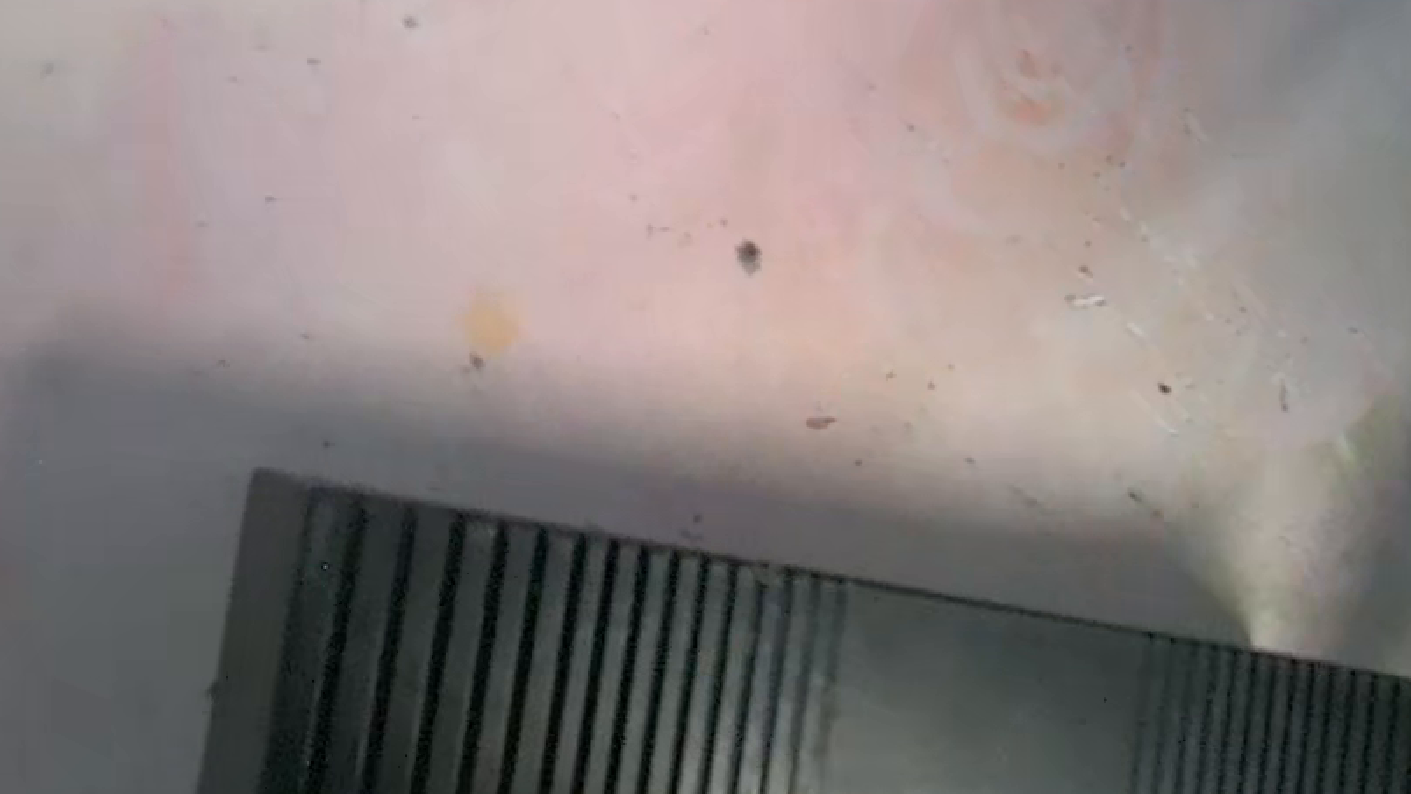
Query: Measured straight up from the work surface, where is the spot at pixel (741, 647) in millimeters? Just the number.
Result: 27
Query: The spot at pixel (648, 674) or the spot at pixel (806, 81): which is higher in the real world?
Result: spot at pixel (648, 674)
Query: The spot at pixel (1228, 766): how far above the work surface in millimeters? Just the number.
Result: 25
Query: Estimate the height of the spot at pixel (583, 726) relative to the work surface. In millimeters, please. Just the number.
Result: 27
